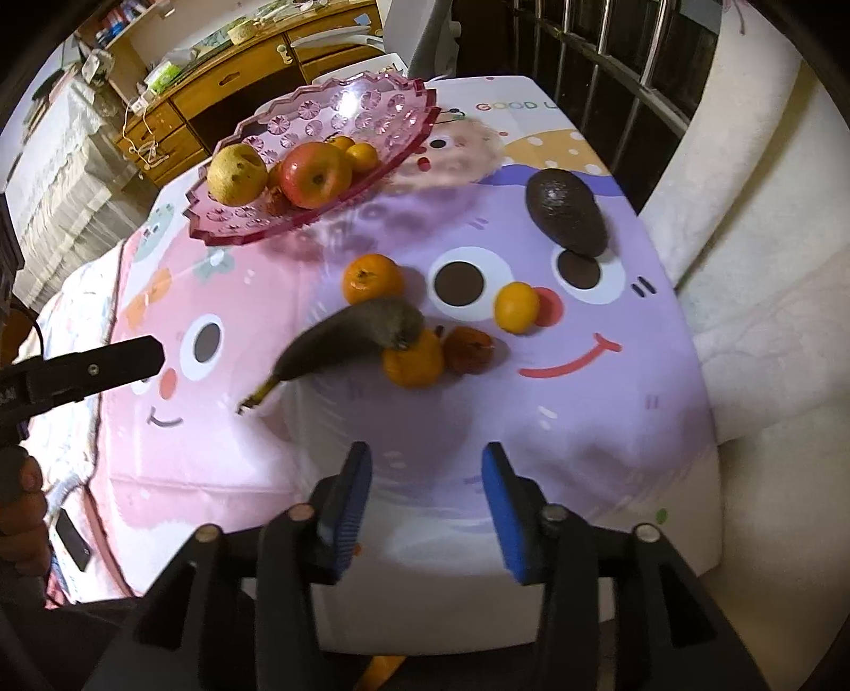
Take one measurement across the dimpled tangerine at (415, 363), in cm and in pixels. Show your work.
True size ≈ 3.9 cm
Opposite edges: (388, 378), (443, 349)
Size in pixels = √((443 - 388)² + (378 - 349)²) = 62 px
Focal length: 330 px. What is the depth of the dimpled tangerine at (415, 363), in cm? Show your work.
Distance from the camera = focal length · true size / size in pixels = 330 · 3.9 / 62 = 20.8 cm
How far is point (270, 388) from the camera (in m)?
0.21
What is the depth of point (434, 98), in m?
0.23
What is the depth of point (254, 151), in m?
0.25
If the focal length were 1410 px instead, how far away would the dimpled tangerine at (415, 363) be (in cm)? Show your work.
Distance from the camera = focal length · true size / size in pixels = 1410 · 3.9 / 62 = 88.7 cm
